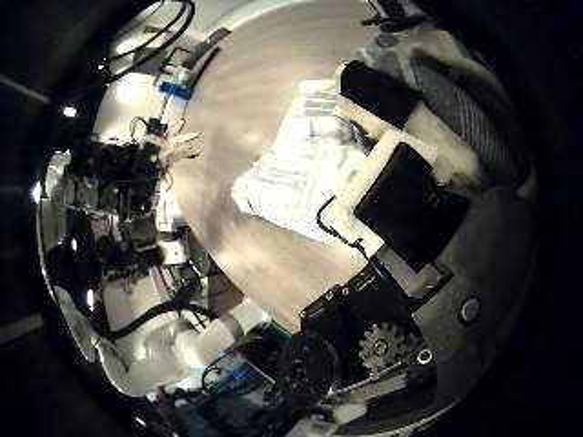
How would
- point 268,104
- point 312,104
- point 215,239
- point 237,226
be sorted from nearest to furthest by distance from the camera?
point 312,104, point 268,104, point 237,226, point 215,239

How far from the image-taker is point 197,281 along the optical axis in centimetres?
132.1

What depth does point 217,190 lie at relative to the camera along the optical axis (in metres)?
0.376

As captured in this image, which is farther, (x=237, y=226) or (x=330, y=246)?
(x=237, y=226)

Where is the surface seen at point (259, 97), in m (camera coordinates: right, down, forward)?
(-0.066, -0.288, 0.268)

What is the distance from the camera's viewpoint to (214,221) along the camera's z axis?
1.311ft

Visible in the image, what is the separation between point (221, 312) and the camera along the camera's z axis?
218.8 cm

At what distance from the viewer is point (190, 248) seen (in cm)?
138.7

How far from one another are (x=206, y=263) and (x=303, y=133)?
1422mm

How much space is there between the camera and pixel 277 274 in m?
0.282

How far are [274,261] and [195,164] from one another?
1.541 ft

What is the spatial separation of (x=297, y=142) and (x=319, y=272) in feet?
0.741

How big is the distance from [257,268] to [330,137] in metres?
0.306

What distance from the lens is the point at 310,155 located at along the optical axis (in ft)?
0.659

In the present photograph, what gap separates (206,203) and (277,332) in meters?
0.541

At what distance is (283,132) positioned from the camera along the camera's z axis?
0.230 m

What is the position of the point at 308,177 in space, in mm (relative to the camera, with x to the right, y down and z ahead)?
(33, -55, 196)

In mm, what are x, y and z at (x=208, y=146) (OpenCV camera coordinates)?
(-263, -231, 397)

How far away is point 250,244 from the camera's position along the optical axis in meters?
0.318

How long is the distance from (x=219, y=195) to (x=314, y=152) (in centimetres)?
29.5

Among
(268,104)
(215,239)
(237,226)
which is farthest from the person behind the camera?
(215,239)

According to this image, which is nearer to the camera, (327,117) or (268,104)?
(327,117)

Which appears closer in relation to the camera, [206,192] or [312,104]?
[312,104]
